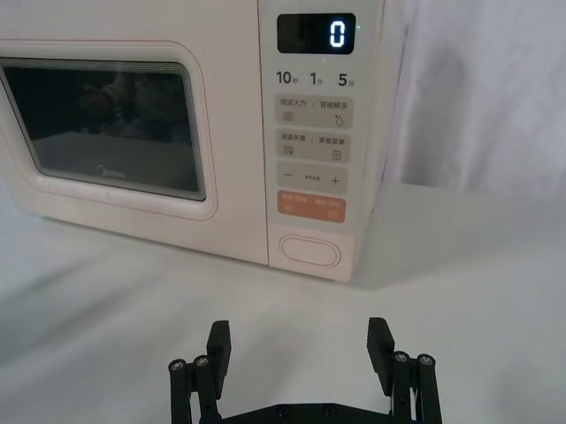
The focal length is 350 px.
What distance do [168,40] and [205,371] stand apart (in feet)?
0.776

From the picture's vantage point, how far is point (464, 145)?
0.547 m

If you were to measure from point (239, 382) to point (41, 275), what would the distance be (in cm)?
24.4

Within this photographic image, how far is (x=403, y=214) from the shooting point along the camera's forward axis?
0.450 meters

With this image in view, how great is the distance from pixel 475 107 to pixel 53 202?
58.8cm

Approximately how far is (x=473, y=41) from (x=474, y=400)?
46.6 cm

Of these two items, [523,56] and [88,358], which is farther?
[523,56]

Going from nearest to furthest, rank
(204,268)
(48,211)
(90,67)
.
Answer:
(90,67) → (204,268) → (48,211)

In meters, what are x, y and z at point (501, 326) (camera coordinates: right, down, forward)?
(0.186, 0.096, 0.293)

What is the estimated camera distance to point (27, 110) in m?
0.349

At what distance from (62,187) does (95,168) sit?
6.1 cm

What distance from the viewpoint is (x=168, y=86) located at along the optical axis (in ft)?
0.939

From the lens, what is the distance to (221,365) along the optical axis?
15.1 centimetres

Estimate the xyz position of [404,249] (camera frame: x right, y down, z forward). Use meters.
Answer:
(0.136, 0.040, 0.387)

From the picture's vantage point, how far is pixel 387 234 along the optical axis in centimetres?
41.1

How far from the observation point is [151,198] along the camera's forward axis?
13.93 inches

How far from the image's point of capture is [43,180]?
0.393m

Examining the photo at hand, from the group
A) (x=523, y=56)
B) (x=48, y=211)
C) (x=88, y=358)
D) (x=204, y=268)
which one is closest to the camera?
(x=88, y=358)

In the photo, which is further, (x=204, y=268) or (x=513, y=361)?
(x=204, y=268)

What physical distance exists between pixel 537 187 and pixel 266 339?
1.662ft

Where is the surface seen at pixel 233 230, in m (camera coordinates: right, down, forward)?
(-0.046, 0.015, 0.334)

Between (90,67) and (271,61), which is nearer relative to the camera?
(271,61)

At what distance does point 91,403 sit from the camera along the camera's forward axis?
0.781 ft
